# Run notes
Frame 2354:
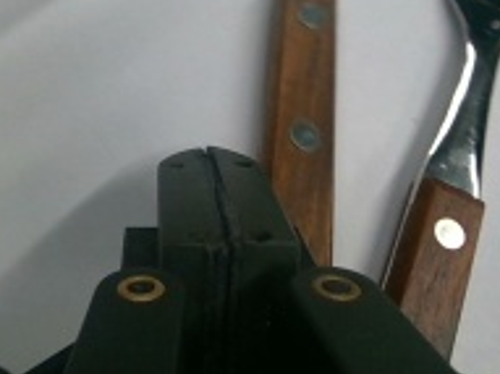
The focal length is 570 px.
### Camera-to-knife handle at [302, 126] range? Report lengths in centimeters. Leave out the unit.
12.2

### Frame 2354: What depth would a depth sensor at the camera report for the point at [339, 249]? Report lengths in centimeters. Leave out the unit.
11.7

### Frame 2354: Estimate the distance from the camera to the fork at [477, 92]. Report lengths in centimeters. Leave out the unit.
13.6

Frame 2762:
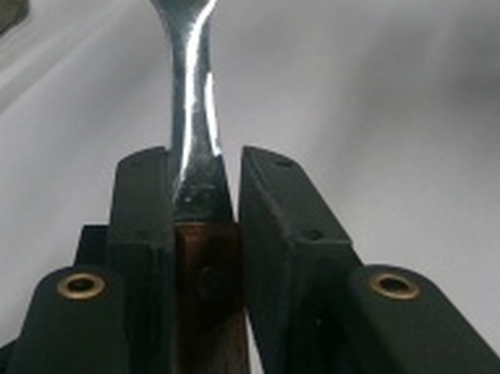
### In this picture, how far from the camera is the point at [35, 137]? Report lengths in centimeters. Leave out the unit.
20.2

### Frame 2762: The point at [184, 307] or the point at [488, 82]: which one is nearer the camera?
point at [184, 307]

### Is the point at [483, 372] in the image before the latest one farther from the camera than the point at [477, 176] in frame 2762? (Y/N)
N

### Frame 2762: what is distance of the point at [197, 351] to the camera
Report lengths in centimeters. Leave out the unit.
9.1

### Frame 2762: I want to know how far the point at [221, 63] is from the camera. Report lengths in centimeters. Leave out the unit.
24.3

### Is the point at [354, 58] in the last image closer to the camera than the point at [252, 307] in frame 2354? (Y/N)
N

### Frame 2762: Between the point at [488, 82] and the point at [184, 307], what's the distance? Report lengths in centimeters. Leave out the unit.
21.3

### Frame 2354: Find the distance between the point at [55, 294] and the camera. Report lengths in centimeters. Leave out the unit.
10.5

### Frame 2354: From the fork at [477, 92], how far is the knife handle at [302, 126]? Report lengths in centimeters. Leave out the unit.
4.3

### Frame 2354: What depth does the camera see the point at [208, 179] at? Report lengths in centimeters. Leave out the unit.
9.2

